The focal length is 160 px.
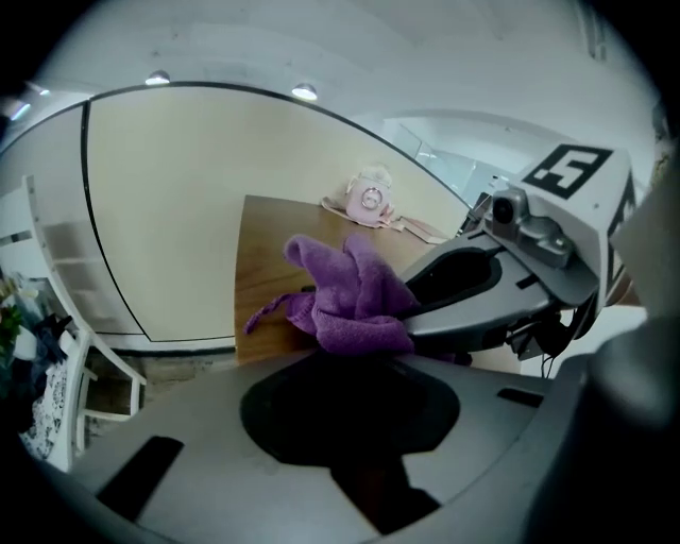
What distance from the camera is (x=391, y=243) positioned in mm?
398

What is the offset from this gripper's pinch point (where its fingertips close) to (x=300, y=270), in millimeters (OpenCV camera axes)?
(-60, -52, 83)

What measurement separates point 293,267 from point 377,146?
19.43 inches

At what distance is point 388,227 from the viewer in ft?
1.733

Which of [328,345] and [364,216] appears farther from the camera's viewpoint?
[364,216]

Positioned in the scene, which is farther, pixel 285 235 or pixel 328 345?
pixel 285 235

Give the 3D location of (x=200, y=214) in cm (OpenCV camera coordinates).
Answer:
(-37.9, -14.7, 33.0)

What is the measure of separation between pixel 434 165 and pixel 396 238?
4.429 m

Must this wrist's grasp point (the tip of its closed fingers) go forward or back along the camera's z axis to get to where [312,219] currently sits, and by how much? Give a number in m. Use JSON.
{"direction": "forward", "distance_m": 0.246}

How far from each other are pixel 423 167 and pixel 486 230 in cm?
66.0

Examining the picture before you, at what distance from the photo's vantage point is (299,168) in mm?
386

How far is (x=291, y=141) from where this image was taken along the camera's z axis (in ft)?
1.100

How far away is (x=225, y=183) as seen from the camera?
1.055ft

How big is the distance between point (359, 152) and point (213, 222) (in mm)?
474

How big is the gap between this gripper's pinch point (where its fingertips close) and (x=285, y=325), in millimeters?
59

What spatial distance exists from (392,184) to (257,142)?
46.6cm

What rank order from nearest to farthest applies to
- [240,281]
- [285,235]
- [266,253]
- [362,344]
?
1. [362,344]
2. [240,281]
3. [266,253]
4. [285,235]

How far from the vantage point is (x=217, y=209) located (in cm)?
34.8

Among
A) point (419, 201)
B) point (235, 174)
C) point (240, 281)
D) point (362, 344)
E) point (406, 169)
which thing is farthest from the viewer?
point (419, 201)

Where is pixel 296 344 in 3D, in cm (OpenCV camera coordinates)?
(-3.6, 6.0, 11.6)

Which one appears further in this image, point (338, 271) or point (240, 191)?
point (240, 191)

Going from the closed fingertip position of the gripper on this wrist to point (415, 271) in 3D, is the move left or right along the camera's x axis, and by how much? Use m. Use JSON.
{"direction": "right", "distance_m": 0.052}

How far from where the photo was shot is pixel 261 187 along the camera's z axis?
373mm

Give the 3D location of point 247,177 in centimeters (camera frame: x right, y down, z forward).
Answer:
(-24.5, -23.4, 34.1)

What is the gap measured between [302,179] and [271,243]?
28.6 cm

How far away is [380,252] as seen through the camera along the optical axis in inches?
12.82

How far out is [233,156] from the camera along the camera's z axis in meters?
0.294
